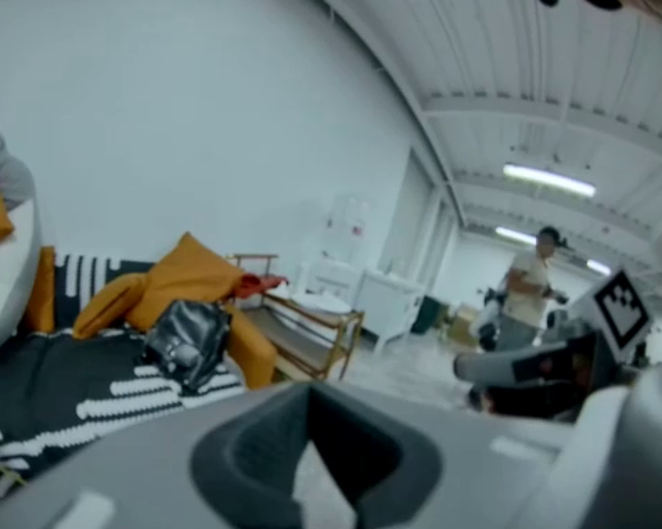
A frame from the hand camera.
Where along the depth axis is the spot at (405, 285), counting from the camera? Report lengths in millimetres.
2124
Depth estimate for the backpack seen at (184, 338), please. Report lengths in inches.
23
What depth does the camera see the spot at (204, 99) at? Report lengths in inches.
31
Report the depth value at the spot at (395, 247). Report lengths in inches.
121
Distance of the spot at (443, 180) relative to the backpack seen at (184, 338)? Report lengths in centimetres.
439
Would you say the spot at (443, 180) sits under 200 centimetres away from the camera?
No
